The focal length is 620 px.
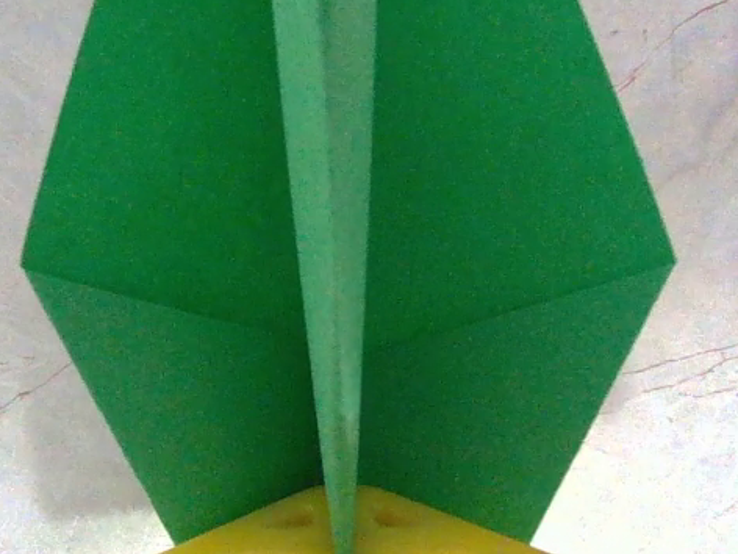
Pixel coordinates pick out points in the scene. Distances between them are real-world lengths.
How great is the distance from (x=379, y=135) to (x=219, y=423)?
0.150 feet

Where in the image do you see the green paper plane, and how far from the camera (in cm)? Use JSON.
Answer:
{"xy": [472, 254], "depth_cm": 8.1}

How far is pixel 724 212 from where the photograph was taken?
112 millimetres

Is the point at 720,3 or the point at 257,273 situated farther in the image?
the point at 720,3

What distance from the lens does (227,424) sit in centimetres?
8.7

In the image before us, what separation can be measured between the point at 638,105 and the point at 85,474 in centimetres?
11.3

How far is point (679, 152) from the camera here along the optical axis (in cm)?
10.9

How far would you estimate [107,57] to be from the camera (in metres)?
0.079

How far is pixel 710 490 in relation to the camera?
0.393ft

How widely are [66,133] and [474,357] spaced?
63 mm

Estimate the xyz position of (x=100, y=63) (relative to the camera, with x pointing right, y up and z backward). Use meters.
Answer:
(-0.035, 0.028, -0.079)

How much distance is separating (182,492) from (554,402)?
5.6cm

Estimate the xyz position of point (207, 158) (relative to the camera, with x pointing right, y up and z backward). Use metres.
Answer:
(-0.021, 0.015, -0.080)

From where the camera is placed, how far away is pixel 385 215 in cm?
7.9

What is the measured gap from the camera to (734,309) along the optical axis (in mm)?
115

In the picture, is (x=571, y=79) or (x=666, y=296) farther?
(x=666, y=296)

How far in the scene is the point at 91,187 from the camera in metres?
0.080
